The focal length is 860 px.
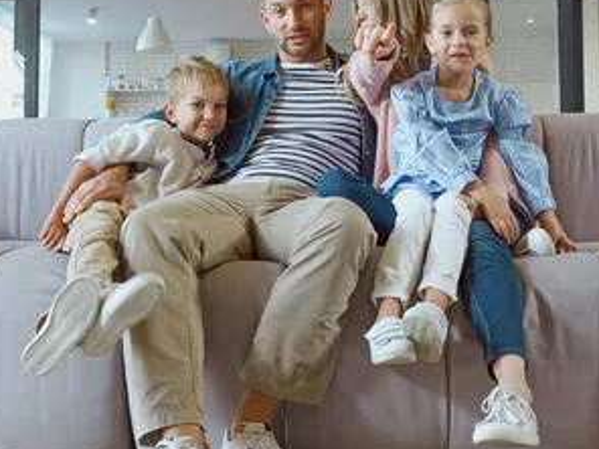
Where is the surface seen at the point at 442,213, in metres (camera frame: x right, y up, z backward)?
(0.25, 0.02, -1.51)

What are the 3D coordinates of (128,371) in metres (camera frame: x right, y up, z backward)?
(-0.27, -0.23, -1.38)

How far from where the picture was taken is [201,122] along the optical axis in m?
1.76

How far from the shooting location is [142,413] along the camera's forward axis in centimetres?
133

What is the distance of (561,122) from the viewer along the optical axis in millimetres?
2176

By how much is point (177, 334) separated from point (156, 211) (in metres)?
0.24

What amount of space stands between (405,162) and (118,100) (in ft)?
26.7

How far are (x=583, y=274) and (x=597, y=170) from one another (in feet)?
2.44

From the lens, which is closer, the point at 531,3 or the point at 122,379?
the point at 122,379

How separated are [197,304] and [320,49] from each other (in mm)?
757

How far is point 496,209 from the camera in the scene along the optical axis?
1.57 meters

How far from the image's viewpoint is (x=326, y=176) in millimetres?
1625

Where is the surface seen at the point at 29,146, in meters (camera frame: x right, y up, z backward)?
(-0.70, 0.20, -2.23)

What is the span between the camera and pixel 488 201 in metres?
1.59

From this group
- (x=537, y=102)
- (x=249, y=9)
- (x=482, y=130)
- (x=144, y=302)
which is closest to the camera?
(x=144, y=302)

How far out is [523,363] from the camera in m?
1.37

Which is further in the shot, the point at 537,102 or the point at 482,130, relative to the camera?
the point at 537,102

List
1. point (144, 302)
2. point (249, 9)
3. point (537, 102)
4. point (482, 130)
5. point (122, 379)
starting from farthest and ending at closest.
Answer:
point (249, 9) → point (537, 102) → point (482, 130) → point (122, 379) → point (144, 302)

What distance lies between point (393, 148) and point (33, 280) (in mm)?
745

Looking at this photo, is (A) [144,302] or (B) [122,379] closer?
(A) [144,302]

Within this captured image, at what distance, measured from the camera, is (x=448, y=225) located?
1475 millimetres

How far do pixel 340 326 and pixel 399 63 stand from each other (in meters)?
0.65

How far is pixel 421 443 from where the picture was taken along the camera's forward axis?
1.45m
